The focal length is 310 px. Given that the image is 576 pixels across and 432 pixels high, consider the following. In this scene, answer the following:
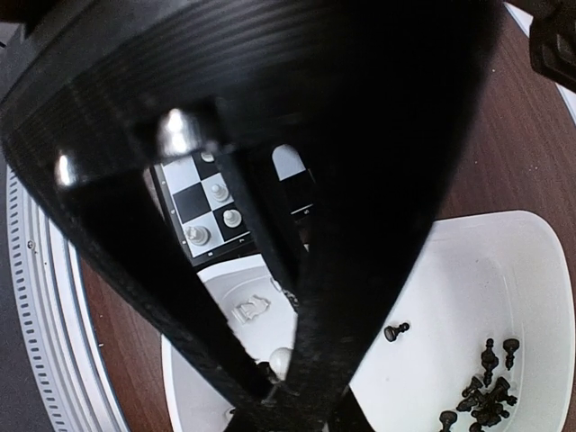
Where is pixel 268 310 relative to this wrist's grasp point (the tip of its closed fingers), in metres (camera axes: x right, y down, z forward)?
(-0.024, 0.035, 0.179)

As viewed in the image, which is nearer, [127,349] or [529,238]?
[529,238]

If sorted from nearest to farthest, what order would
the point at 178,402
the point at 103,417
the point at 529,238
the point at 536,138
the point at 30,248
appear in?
the point at 178,402, the point at 529,238, the point at 103,417, the point at 30,248, the point at 536,138

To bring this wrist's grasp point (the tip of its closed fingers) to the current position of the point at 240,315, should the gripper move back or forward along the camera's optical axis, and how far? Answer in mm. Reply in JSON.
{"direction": "forward", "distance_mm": 168}

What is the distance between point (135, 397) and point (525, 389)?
426 mm

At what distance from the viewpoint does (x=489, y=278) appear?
27.3cm

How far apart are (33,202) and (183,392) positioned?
30.5 cm

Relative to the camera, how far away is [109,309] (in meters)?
0.273

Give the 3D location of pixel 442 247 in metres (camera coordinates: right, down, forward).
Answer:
(0.149, 0.034, 0.279)

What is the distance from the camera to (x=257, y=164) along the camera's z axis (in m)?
0.088

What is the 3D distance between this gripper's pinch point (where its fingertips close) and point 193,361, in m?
0.052

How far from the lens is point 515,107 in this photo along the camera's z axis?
0.314 metres

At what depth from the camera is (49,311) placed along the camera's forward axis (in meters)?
0.268

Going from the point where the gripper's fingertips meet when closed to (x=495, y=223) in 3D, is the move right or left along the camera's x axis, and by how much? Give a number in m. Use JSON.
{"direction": "right", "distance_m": 0.162}

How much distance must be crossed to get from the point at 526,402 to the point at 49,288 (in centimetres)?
56.1

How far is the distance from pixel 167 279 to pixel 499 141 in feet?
1.263

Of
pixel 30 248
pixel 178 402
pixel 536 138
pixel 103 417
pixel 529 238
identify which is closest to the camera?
pixel 178 402

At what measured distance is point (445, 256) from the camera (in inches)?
10.94

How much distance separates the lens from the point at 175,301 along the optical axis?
0.049m

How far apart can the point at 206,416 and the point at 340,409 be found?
21.8cm

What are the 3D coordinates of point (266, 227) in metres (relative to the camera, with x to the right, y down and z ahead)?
(-0.007, 0.004, 0.087)

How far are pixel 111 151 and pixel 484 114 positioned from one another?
1.298ft

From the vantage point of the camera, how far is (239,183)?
8.6 centimetres

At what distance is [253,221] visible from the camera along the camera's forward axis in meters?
0.087

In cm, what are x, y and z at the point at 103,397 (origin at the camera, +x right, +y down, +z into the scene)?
(-21.3, 20.6, 25.4)

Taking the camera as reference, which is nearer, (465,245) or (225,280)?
(225,280)

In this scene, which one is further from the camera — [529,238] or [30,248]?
[30,248]
